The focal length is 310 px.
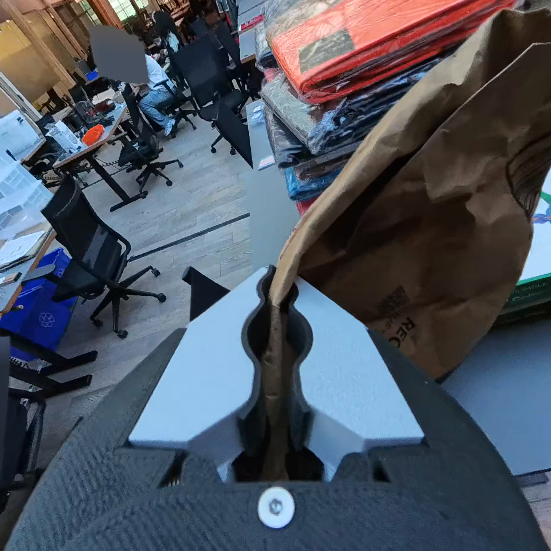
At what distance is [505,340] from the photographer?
1.819 ft

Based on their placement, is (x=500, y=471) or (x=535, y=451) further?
(x=535, y=451)

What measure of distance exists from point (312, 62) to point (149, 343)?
2139mm

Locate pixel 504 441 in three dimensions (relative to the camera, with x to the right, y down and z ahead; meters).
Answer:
(0.360, 0.263, 0.459)

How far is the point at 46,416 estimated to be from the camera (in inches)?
85.95

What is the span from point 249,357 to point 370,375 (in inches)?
1.27

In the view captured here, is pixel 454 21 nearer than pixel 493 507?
No

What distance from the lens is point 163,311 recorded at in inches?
94.66

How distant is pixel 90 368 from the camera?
2312 mm

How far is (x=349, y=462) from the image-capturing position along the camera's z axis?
0.187 feet

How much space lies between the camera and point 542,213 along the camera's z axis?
50.1 cm

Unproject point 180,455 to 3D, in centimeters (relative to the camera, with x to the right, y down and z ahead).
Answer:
(-1.9, 3.7, 6.0)

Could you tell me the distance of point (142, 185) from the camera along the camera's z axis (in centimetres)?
397.8

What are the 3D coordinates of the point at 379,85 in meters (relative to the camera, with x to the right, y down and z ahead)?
(0.176, -0.316, 0.533)

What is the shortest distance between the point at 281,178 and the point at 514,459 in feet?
3.581

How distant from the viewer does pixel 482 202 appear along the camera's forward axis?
0.459ft

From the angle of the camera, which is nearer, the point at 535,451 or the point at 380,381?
the point at 380,381

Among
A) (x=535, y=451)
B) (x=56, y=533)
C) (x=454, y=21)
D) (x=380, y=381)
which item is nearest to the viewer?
(x=56, y=533)

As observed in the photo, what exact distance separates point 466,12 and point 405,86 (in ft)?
0.395

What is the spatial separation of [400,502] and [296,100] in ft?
2.206

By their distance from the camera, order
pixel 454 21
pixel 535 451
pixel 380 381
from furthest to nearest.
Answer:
pixel 454 21
pixel 535 451
pixel 380 381

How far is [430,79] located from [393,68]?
511mm

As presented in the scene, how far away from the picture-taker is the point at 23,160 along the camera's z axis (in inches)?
184.94
